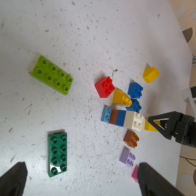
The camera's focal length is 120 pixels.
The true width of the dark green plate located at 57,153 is 3.3 cm.
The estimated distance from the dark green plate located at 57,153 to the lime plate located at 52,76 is 11.8 cm.
